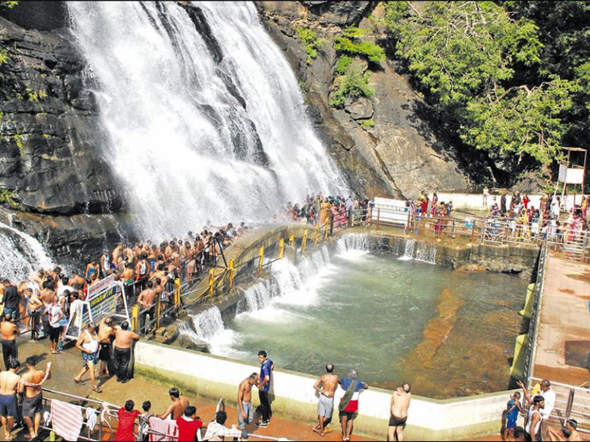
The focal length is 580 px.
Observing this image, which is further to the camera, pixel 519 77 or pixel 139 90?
pixel 519 77

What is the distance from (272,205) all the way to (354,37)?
56.9 feet

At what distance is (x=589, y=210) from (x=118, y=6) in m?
26.0

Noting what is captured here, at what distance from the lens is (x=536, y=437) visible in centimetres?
975

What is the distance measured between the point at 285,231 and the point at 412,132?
56.5 ft

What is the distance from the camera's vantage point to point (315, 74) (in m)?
37.0

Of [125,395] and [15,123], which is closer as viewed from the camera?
[125,395]

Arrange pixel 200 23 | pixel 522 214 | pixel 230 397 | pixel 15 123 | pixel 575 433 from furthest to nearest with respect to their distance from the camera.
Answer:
pixel 200 23
pixel 522 214
pixel 15 123
pixel 230 397
pixel 575 433

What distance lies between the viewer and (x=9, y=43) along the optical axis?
21.9 m

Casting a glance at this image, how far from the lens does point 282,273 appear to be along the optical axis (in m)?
20.4

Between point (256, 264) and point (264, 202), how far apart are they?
694 centimetres

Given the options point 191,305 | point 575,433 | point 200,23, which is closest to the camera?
point 575,433

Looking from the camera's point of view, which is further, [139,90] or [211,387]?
[139,90]

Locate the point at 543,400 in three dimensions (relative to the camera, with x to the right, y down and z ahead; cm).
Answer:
(428, 310, 990)

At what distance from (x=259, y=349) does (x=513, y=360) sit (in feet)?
22.7

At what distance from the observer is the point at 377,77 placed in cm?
3846

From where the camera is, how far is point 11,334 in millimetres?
11797

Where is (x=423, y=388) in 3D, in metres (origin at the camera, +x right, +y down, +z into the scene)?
(3.25, 4.23, 14.51)

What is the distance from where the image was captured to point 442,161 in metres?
36.1

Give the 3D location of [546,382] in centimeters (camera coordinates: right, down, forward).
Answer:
(453, 290, 1035)

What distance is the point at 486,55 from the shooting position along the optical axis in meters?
33.7

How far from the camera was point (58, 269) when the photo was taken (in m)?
15.3

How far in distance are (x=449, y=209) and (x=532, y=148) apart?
27.1ft
